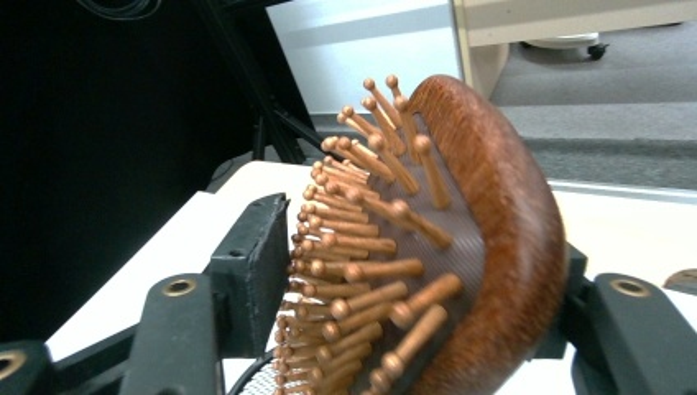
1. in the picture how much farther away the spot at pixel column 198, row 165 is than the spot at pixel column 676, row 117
The additional distance from the camera to the spot at pixel column 198, row 165, beyond the spot at pixel column 676, row 117, is 35.3cm.
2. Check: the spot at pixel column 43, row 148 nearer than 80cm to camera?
no
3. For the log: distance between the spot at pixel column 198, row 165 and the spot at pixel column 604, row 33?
The direct distance between the spot at pixel column 198, row 165 and the spot at pixel column 604, row 33 works out to 184.4cm.
